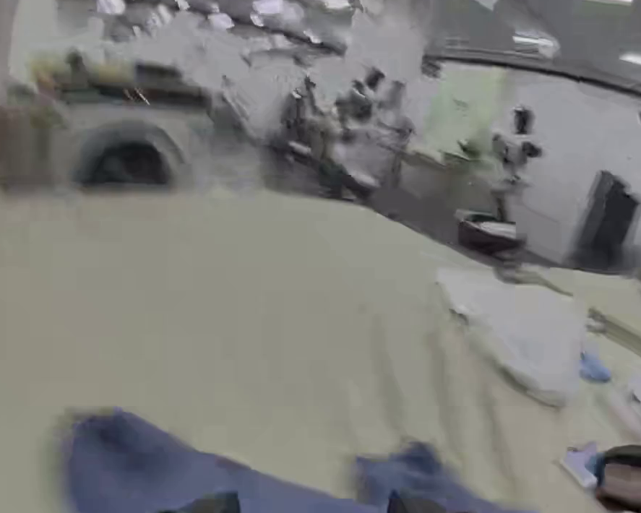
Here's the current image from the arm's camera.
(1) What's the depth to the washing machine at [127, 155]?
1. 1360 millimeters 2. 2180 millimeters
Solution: 1. 1360 millimeters
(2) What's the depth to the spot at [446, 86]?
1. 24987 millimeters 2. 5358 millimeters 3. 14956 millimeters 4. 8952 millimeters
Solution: 2. 5358 millimeters
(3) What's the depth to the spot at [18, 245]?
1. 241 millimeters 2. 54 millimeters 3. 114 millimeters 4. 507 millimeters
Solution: 4. 507 millimeters
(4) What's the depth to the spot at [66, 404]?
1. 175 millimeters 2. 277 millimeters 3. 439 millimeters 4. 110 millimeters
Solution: 2. 277 millimeters
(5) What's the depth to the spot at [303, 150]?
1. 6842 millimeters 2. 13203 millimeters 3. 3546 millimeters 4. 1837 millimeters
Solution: 1. 6842 millimeters
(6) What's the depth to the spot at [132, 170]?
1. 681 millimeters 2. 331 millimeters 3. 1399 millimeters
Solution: 3. 1399 millimeters
